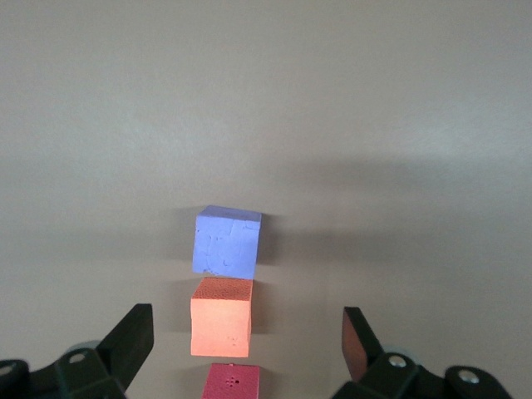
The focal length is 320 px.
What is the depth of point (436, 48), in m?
0.339
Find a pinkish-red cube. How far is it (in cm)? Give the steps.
Location: (230, 381)
Endpoints: (206, 381), (259, 381)
Size in the image = 259 - 206 = 53 px
True size ~ 6.1 cm
Depth = focal length * true size / size in the image = 320 * 6.1 / 53 = 36.8 cm
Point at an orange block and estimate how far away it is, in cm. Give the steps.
Location: (222, 316)
Endpoints: (190, 316), (250, 318)
Size in the image = sqrt((250 - 190)**2 + (318 - 316)**2) = 60 px
True size ~ 6.0 cm
Depth = focal length * true size / size in the image = 320 * 6.0 / 60 = 32.0 cm
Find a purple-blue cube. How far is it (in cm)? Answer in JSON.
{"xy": [226, 241], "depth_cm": 31.4}
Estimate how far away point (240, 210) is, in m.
0.362
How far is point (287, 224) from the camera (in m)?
0.369
